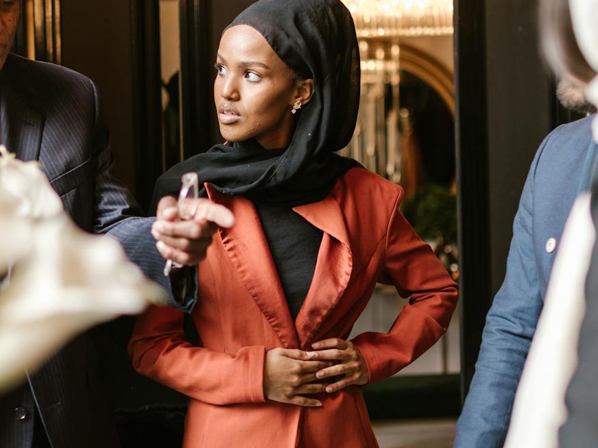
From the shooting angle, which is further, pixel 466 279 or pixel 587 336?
pixel 466 279

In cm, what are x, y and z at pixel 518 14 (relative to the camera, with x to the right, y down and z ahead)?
(68, -65, 351)

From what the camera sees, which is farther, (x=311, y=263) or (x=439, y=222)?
(x=439, y=222)

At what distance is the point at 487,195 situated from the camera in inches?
139

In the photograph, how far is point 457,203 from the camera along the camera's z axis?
11.5 ft

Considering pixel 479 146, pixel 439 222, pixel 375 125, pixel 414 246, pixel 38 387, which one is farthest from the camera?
pixel 375 125

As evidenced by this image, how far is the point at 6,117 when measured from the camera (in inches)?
78.9

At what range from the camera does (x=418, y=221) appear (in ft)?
24.1

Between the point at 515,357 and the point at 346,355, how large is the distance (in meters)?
0.38

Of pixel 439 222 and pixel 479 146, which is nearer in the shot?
pixel 479 146

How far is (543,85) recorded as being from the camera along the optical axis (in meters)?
3.53

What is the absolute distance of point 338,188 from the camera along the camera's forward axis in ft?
7.15

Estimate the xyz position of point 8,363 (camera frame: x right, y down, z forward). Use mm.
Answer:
(-178, 86, 687)

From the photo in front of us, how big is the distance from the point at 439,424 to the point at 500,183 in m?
3.41

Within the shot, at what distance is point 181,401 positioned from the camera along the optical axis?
10.0ft

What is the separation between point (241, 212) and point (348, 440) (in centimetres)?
46

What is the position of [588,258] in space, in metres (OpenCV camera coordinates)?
(0.24, 0.03, 0.94)

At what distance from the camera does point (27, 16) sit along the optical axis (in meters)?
3.26

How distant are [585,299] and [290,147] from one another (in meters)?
1.30

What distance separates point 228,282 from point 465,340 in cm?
167

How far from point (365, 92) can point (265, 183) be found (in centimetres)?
708

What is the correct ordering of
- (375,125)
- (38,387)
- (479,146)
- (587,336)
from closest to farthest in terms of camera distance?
1. (587,336)
2. (38,387)
3. (479,146)
4. (375,125)

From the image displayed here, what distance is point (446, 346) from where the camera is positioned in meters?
6.93
